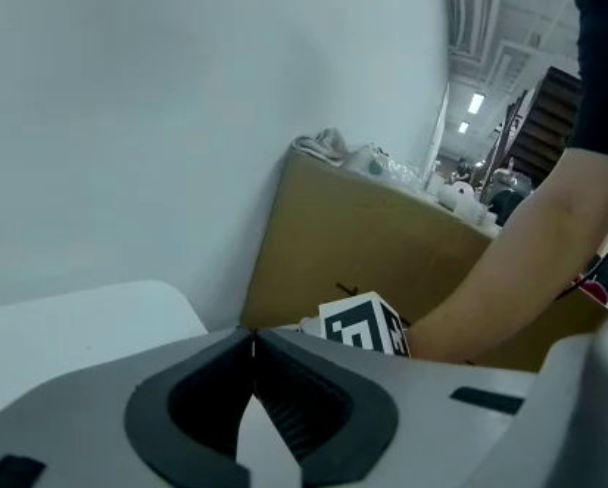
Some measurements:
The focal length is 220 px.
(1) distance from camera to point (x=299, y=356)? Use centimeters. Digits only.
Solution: 8.4
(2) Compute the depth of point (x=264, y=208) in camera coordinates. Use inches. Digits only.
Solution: 19.6
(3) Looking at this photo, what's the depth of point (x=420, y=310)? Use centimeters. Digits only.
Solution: 36.6
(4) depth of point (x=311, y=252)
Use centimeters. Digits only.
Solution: 46.7
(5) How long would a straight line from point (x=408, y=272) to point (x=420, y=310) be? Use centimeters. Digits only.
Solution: 6.9
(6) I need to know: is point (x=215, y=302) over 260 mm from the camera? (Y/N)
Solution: Y
